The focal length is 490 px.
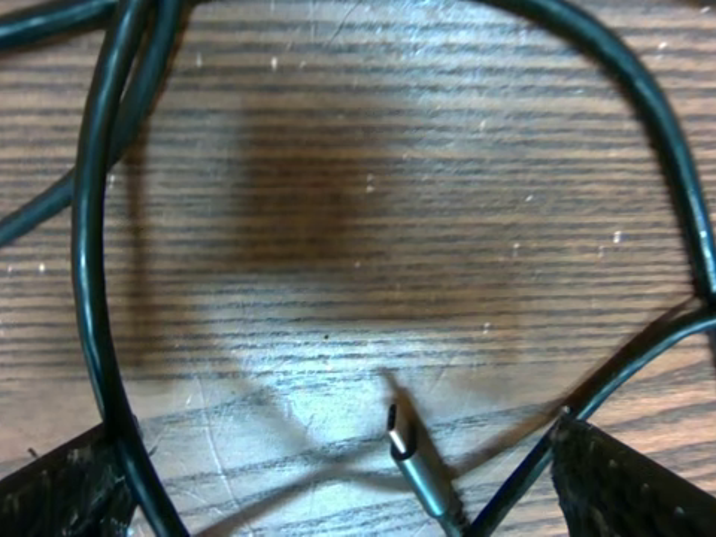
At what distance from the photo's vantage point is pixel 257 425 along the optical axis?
115 mm

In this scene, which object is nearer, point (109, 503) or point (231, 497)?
point (109, 503)

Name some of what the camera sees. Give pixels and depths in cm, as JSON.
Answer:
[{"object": "silver-tipped plug", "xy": [415, 457], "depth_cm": 11.5}]

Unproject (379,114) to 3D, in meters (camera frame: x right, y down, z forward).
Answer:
(0.004, -0.030, 0.095)

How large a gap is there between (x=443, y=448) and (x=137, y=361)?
75mm

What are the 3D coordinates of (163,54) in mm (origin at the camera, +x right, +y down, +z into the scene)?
(-36, -39, 88)

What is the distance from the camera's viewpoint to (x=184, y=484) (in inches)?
4.68

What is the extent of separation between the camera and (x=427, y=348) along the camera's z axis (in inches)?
4.37

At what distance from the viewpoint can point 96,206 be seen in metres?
0.090

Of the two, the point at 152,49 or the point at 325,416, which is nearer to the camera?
the point at 152,49

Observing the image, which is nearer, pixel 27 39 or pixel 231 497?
pixel 27 39

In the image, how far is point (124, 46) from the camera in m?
0.085

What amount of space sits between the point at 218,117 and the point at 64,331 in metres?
0.058

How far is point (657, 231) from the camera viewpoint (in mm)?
106

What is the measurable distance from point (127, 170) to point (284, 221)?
3.2 cm

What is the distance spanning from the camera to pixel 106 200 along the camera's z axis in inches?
3.81

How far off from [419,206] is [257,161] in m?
0.034

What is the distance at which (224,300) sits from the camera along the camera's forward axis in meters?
0.105
